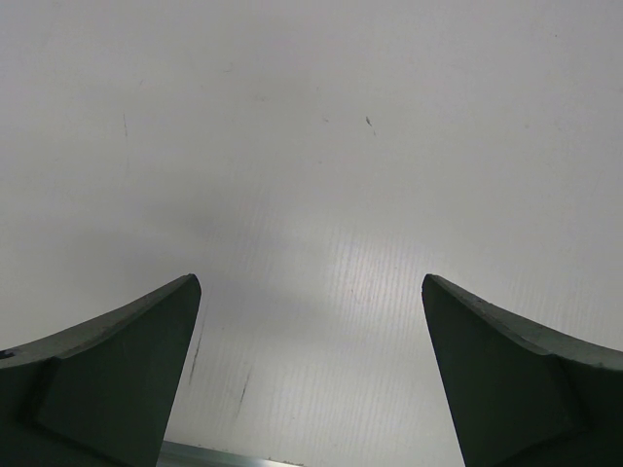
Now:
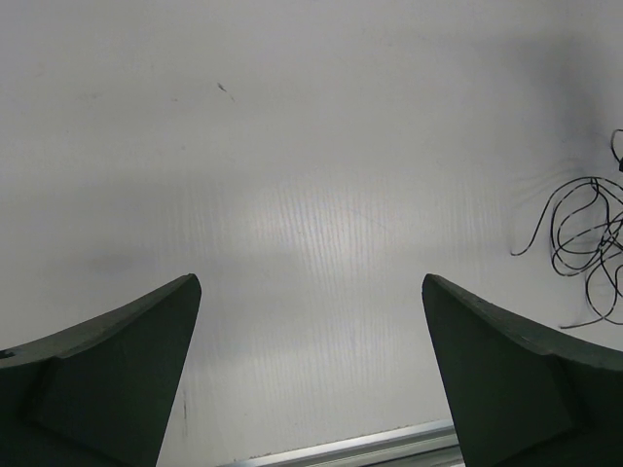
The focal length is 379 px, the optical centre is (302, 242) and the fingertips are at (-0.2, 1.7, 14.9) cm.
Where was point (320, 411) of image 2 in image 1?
[361, 441]
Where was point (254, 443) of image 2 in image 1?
[292, 449]
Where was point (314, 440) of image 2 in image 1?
out of view
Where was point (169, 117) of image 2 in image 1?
[317, 133]
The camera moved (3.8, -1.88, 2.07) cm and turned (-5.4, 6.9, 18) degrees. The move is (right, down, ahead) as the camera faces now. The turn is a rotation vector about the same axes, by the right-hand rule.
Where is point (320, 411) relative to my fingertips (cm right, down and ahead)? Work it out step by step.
Match in image 1: (361, 441)
Lens distortion: small
With the camera's turn undone = (361, 441) rotated by (5.4, -6.9, -18) degrees = (364, 376)
Parallax in x = 364 − 320 = 44 px
Pixels from centre = 364 − 302 = 62 px
Depth = (focal length × move right − pixels from centre × move ahead) ÷ parallax = (379 × 3.8 − 62 × 2.07) ÷ 44 = (1440.2 − 128.34) ÷ 44 = 1311.86 ÷ 44 = 29.8 cm
Right of the camera = (x − centre x) × depth ÷ focal length = (320 − 302) × 29.8 ÷ 379 = 1.4 cm
Down from the camera = (y − centre y) × depth ÷ focal length = (411 − 242) × 29.8 ÷ 379 = 13.3 cm
Offset = (right, down, depth) − fingertips = (1.4, 13.3, 29.8) − (-0.2, 1.7, 14.9) = (1.6, 11.6, 14.9) cm
If I closed now, would that point be between the fingertips? no
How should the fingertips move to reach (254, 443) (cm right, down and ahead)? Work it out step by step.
Match in image 1: (292, 449)
Lens distortion: small
With the camera's turn undone = (292, 449) rotated by (5.4, -6.9, -18) degrees = (305, 406)
Parallax in x = 305 − 254 = 51 px
Pixels from centre = 305 − 302 = 3 px
Depth = (focal length × move right − pixels from centre × move ahead) ÷ parallax = (379 × 3.8 − 3 × 2.07) ÷ 51 = (1440.2 − 6.21) ÷ 51 = 1433.99 ÷ 51 = 28.1 cm
Right of the camera = (x − centre x) × depth ÷ focal length = (254 − 302) × 28.1 ÷ 379 = -3.6 cm
Down from the camera = (y − centre y) × depth ÷ focal length = (443 − 242) × 28.1 ÷ 379 = 14.9 cm
Offset = (right, down, depth) − fingertips = (-3.6, 14.9, 28.1) − (-0.2, 1.7, 14.9) = (-3.4, 13.2, 13.2) cm
If I closed now, would that point be between the fingertips? no
